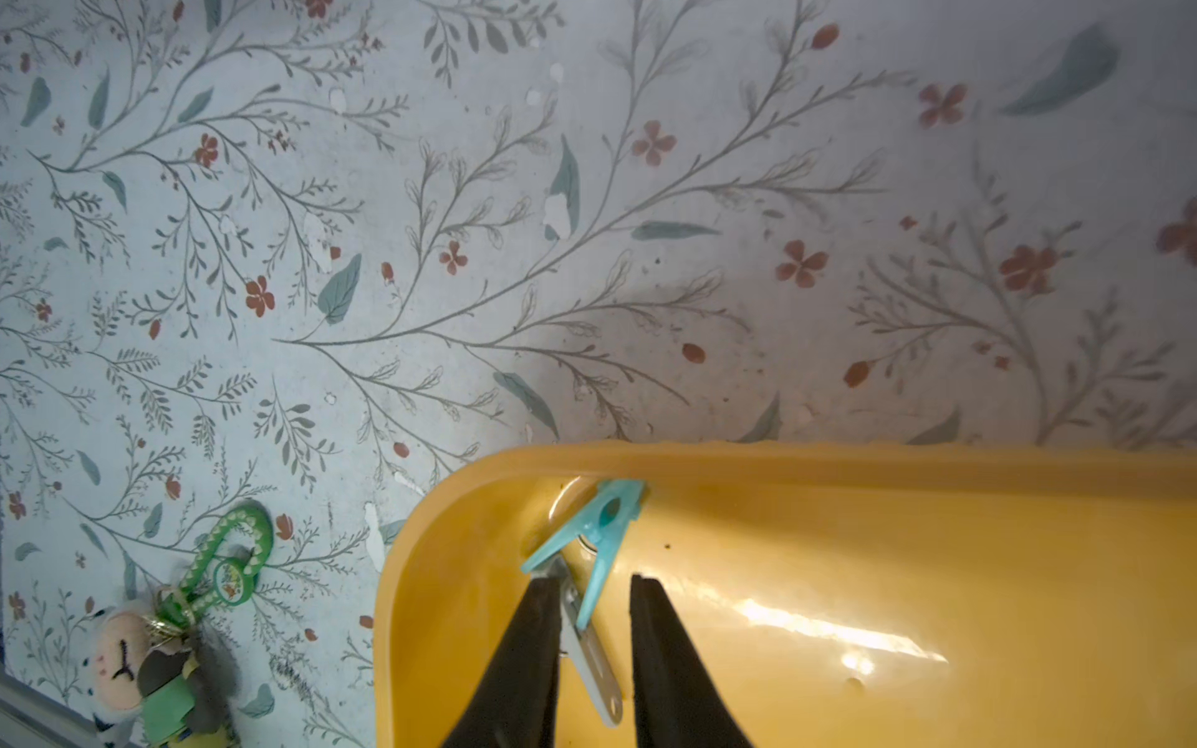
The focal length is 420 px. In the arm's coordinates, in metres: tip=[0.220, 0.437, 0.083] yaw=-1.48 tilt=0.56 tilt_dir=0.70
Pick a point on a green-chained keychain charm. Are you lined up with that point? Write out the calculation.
Green-chained keychain charm: at (227, 570)
Spot straight below the gripper: (649, 519)
Error right in the picture ≈ -0.208 m
Error up in the picture ≈ -0.046 m
Picture right, in the arm's axes = (cos(yaw), sin(yaw)) = (cos(-1.48), sin(-1.48)) = (0.091, -0.996)
Picture up, in the arm's axes = (-sin(yaw), cos(yaw)) = (0.996, 0.091)
Move = error right · picture right + error up · picture up = -0.208 · (0.091, -0.996) + (-0.046) · (0.996, 0.091) = (-0.065, 0.203) m
Goal = tip + move = (0.220, 0.437) + (-0.065, 0.203) = (0.155, 0.640) m
Distance to move = √((-0.065)² + 0.203²) = 0.213 m
Lined up (within 0.02 m)? 0.213 ≥ 0.02, so no
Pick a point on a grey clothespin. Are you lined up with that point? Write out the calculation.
Grey clothespin: at (592, 668)
Spot straight below the gripper: (649, 519)
Error right in the picture ≈ -0.017 m
Error up in the picture ≈ -0.048 m
Picture right, in the arm's axes = (cos(yaw), sin(yaw)) = (cos(-1.48), sin(-1.48)) = (0.091, -0.996)
Picture up, in the arm's axes = (-sin(yaw), cos(yaw)) = (0.996, 0.091)
Move = error right · picture right + error up · picture up = -0.017 · (0.091, -0.996) + (-0.048) · (0.996, 0.091) = (-0.049, 0.013) m
Goal = tip + move = (0.220, 0.437) + (-0.049, 0.013) = (0.171, 0.450) m
Distance to move = √((-0.049)² + 0.013²) = 0.051 m
Lined up (within 0.02 m)? 0.051 ≥ 0.02, so no
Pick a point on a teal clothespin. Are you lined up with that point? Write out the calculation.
Teal clothespin: at (599, 523)
Spot straight below the gripper: (649, 519)
Error right in the picture ≈ -0.015 m
Error up in the picture ≈ 0.000 m
Picture right, in the arm's axes = (cos(yaw), sin(yaw)) = (cos(-1.48), sin(-1.48)) = (0.091, -0.996)
Picture up, in the arm's axes = (-sin(yaw), cos(yaw)) = (0.996, 0.091)
Move = error right · picture right + error up · picture up = -0.015 · (0.091, -0.996) + 0.000 · (0.996, 0.091) = (-0.001, 0.015) m
Goal = tip + move = (0.220, 0.437) + (-0.001, 0.015) = (0.219, 0.452) m
Distance to move = √((-0.001)² + 0.015²) = 0.015 m
Lined up (within 0.02 m)? 0.015 < 0.02, so yes
